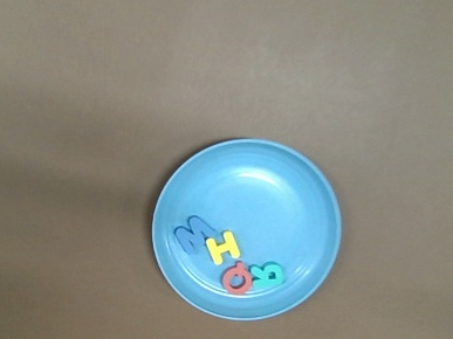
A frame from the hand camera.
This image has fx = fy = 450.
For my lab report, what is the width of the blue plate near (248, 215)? around 19.5 centimetres
